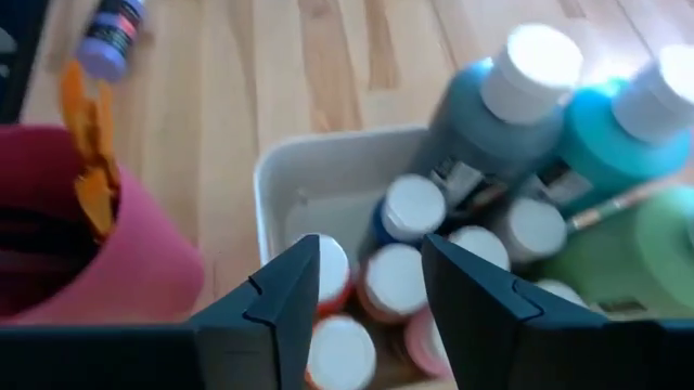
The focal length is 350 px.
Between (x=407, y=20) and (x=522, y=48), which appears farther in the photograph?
(x=407, y=20)

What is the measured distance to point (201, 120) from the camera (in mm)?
291

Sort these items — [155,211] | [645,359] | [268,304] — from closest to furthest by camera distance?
[645,359] → [268,304] → [155,211]

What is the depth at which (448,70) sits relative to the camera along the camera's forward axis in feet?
1.089

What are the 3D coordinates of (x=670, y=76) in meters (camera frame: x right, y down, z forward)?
(0.110, -0.039, 0.118)

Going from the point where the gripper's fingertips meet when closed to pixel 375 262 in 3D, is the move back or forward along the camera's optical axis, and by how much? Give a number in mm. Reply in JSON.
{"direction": "forward", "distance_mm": 42}

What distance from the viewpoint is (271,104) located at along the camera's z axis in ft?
0.992

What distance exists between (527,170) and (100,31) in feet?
1.066

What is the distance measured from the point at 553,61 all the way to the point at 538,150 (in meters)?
0.034

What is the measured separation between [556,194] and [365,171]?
0.371 feet

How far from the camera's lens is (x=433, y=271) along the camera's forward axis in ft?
0.319

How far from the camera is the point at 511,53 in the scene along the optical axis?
119 mm

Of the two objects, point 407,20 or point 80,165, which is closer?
point 80,165

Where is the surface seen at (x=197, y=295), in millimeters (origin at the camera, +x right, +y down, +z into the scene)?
(-98, 69, 235)

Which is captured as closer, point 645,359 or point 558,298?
point 645,359

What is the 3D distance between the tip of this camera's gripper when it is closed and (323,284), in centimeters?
4.7

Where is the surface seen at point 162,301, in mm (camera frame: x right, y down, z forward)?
(-96, 58, 185)

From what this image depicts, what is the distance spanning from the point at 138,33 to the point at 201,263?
0.232 m

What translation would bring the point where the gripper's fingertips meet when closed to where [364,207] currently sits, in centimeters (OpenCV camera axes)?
(0.4, -0.7, 15.6)

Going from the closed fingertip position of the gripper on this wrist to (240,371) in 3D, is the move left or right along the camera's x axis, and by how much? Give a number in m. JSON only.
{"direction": "left", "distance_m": 0.023}

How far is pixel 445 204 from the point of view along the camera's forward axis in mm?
164

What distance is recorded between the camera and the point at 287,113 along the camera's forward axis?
11.81 inches

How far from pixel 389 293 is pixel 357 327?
0.019 metres

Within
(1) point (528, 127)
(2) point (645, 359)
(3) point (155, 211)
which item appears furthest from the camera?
(3) point (155, 211)

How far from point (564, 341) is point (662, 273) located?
105mm

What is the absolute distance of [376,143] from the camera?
0.210m

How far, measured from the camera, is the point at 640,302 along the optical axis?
0.131 metres
